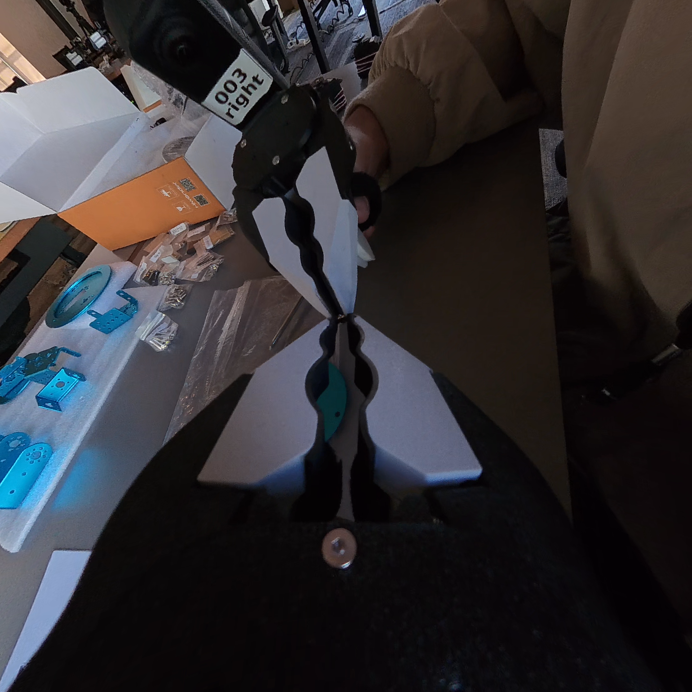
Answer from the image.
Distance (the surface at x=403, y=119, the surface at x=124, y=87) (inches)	133.7
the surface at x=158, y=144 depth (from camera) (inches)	20.6
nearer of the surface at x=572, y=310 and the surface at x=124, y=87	surface at x=572, y=310
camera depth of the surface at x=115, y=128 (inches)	24.2
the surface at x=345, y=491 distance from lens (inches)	7.7
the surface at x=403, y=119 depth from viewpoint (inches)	10.3
